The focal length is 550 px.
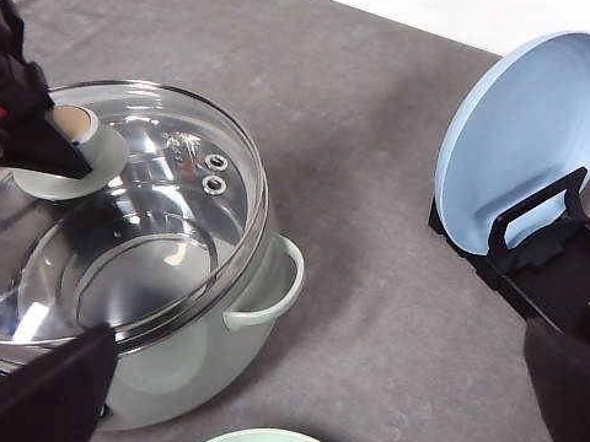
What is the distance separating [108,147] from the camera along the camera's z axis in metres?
0.38

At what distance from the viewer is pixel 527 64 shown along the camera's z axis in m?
0.42

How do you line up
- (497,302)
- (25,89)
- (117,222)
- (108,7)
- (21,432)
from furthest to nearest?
1. (108,7)
2. (117,222)
3. (497,302)
4. (25,89)
5. (21,432)

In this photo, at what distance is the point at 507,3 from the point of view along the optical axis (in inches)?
25.72

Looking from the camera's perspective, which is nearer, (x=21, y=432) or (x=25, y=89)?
(x=21, y=432)

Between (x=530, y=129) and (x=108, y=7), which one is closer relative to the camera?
(x=530, y=129)

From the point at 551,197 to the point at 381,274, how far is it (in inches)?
6.79

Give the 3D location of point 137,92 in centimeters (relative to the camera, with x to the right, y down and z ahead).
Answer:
(-13.0, -10.6, 46.3)

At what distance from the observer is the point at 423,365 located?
466mm

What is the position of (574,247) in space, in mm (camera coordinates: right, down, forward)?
(263, 25, 514)

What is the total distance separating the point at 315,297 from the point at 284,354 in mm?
60

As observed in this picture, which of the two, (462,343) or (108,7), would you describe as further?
(108,7)

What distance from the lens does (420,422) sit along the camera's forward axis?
17.28 inches

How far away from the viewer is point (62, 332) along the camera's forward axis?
473mm

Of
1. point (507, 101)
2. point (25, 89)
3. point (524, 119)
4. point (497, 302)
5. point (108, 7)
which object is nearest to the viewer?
point (25, 89)

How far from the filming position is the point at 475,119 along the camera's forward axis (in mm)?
413

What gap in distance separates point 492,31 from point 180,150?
0.44m

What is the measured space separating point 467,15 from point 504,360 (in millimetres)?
446

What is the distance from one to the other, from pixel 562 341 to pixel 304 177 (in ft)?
1.64

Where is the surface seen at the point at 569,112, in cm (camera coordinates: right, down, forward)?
(24.4, -9.7, 48.3)

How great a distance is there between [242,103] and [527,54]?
0.36 meters

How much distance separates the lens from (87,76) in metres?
0.72

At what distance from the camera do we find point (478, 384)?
17.83 inches
